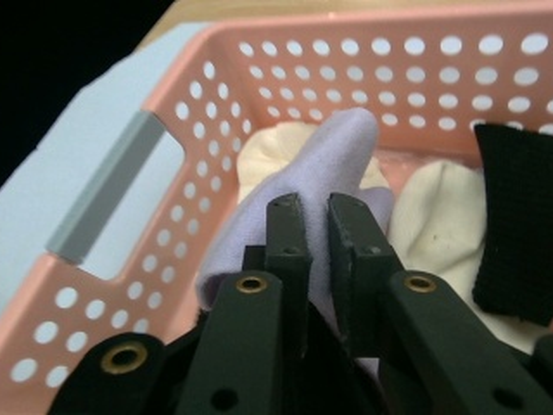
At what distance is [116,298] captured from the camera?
179 millimetres

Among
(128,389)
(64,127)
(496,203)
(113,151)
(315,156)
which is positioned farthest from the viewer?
(64,127)

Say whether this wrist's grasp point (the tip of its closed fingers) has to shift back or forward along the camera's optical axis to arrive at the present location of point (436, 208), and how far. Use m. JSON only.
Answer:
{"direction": "forward", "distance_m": 0.050}

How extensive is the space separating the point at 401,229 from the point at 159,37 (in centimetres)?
35.7

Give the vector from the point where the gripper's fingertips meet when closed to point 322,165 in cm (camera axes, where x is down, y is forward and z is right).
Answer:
(-2.0, 0.9, 0.4)

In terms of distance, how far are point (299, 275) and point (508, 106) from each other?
0.481 ft

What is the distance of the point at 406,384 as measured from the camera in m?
0.065

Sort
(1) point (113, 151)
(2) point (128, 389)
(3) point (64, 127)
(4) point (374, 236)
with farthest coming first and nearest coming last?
1. (3) point (64, 127)
2. (1) point (113, 151)
3. (4) point (374, 236)
4. (2) point (128, 389)

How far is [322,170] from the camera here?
0.119 meters

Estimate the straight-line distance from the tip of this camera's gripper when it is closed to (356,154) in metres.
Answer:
0.039

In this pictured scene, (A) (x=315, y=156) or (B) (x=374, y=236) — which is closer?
(B) (x=374, y=236)

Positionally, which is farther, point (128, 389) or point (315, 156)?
point (315, 156)

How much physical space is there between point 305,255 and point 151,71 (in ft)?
1.152

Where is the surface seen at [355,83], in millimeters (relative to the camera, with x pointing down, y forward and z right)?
(-64, 193, 41)

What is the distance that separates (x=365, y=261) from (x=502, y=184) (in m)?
0.106

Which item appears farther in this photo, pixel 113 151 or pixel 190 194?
pixel 190 194

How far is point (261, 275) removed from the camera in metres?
0.074

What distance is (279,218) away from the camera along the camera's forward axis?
9.3cm

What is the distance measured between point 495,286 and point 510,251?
0.015 metres

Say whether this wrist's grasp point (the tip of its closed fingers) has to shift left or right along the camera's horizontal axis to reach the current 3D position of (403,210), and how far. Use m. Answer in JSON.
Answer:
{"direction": "right", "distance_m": 0.045}

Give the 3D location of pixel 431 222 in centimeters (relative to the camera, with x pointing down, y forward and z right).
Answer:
(0.6, 16.0, 6.7)

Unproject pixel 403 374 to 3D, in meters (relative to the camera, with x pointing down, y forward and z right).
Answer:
(0.030, 0.066, 0.023)

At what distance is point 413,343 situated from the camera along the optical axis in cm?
5.9

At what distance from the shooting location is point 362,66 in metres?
0.182

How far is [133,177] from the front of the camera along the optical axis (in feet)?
0.592

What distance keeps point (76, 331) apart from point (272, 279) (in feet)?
0.437

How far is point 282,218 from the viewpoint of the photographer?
0.093m
